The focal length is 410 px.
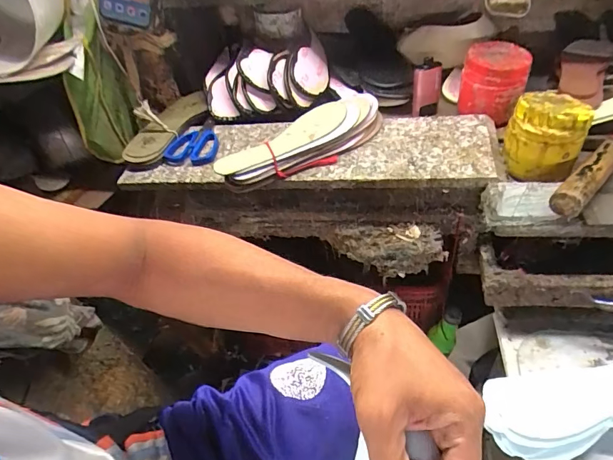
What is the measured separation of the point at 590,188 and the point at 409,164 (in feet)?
0.732

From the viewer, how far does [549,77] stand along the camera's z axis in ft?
2.302

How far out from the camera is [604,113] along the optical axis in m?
0.593

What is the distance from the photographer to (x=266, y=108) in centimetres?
71.7

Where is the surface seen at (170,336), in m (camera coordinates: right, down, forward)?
(-0.361, 0.286, 1.119)

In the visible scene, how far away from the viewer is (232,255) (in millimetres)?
348

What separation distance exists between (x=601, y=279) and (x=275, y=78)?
0.567 meters

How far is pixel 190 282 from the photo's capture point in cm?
35.2

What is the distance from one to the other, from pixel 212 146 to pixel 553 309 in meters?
0.587

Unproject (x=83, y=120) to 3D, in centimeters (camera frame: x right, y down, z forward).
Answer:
(-38.2, -18.9, 73.8)

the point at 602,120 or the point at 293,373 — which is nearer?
the point at 293,373

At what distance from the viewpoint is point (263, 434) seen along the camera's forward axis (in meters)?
0.442

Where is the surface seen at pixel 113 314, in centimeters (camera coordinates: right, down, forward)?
(-49.8, 22.1, 110.0)

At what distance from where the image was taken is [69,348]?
0.717 meters

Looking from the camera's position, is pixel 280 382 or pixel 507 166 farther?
pixel 507 166

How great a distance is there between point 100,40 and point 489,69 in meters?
0.606

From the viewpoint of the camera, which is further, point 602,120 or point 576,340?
point 602,120

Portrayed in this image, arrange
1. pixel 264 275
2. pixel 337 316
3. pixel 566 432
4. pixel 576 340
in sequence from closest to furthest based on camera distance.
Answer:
pixel 337 316 → pixel 264 275 → pixel 566 432 → pixel 576 340

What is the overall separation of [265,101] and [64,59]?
313 mm

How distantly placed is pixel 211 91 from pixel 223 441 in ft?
1.841

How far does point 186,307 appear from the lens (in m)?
0.367

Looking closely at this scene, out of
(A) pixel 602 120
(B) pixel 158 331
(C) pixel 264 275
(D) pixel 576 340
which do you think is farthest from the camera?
(B) pixel 158 331

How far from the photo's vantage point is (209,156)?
2.210 ft
